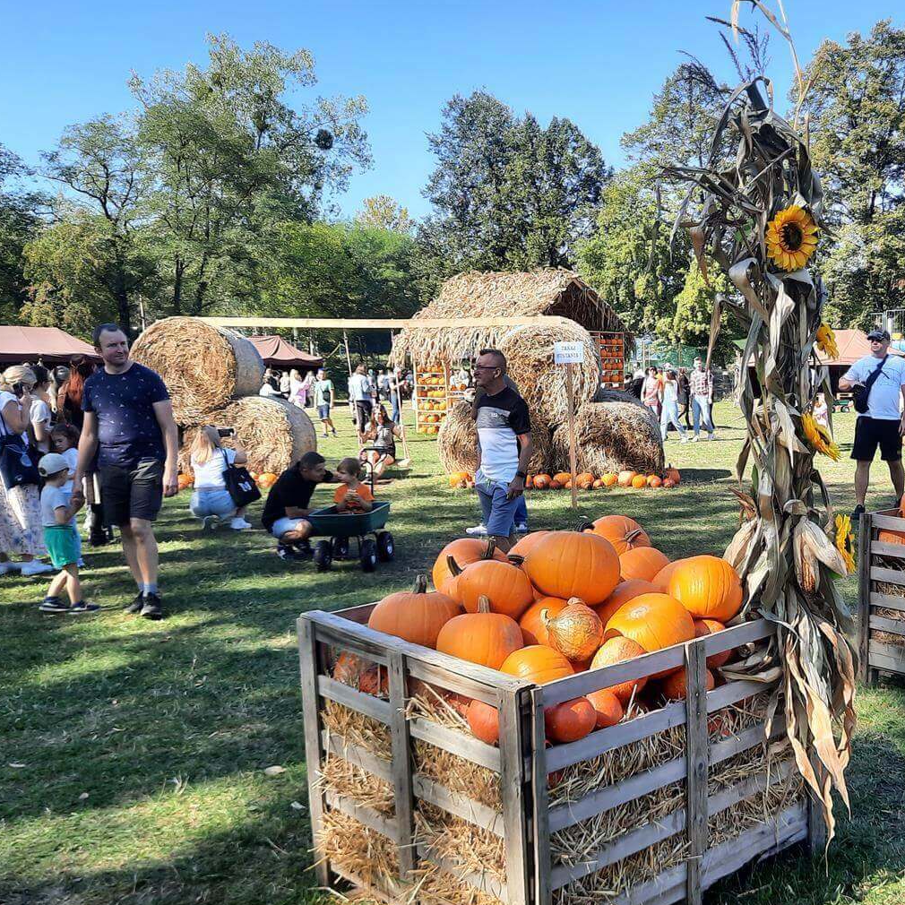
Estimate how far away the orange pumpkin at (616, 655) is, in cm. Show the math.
Endpoints: (602, 644), (644, 686)
Actual size: about 19.2 cm
Apparent size = sqrt((644 - 602)^2 + (686 - 644)^2) = 59 px
Focal length: about 930 px
Distance = focal length * actual size / apparent size = 930 * 19.2 / 59 = 302.6 cm
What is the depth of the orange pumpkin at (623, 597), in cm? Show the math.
Endpoints: (599, 616), (659, 586)
Actual size: about 24.7 cm
Apparent size = sqrt((659 - 599)^2 + (616 - 586)^2) = 67 px
Distance = focal length * actual size / apparent size = 930 * 24.7 / 67 = 342.9 cm
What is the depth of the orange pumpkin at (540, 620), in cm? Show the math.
Endpoints: (551, 596), (526, 644)
Actual size: about 19.0 cm
Apparent size = sqrt((551 - 526)^2 + (644 - 596)^2) = 54 px
Distance = focal length * actual size / apparent size = 930 * 19.0 / 54 = 327.2 cm
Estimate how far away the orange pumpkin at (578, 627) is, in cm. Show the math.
Endpoints: (550, 614), (599, 648)
Actual size: about 19.6 cm
Apparent size = sqrt((599 - 550)^2 + (648 - 614)^2) = 60 px
Distance = focal length * actual size / apparent size = 930 * 19.6 / 60 = 303.8 cm
